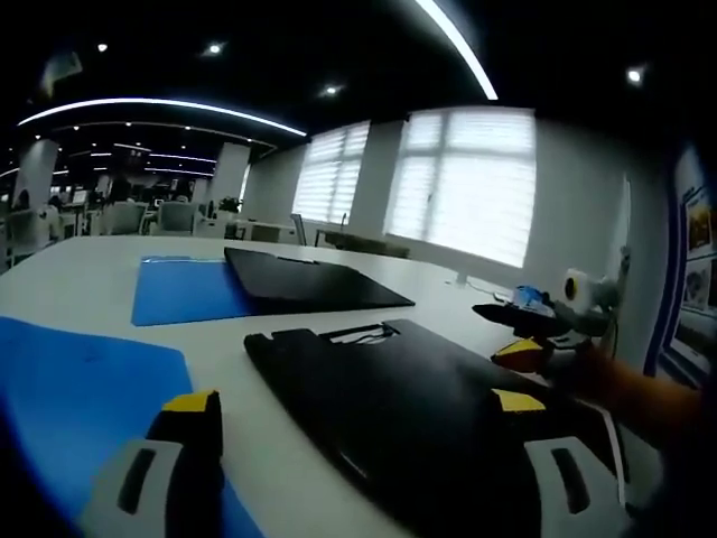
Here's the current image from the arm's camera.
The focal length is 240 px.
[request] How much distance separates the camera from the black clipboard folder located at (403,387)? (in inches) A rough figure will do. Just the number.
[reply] 6
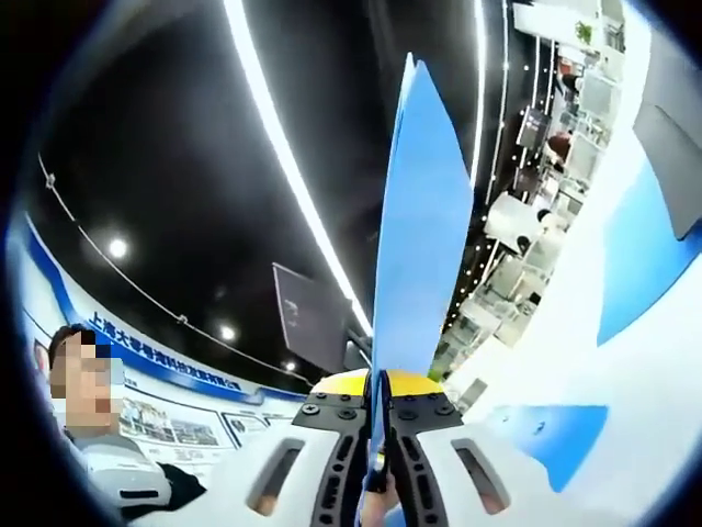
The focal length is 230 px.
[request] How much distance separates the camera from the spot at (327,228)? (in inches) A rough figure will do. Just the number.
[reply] 102
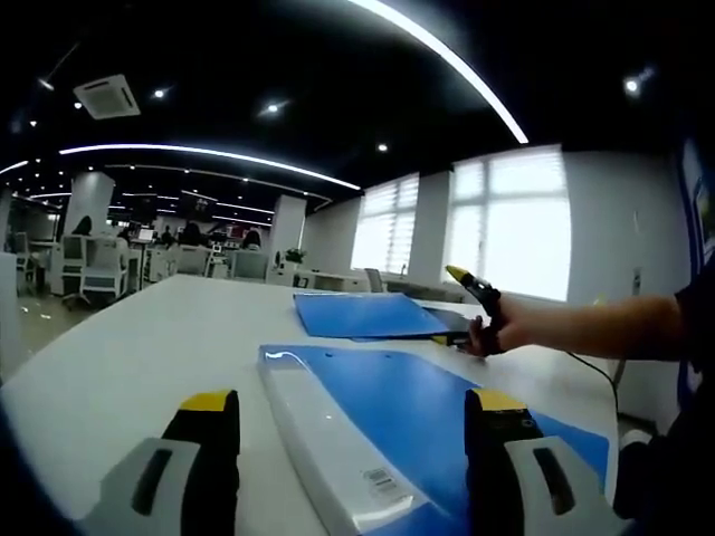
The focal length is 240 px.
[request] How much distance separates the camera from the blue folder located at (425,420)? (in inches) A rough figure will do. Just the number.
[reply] 6
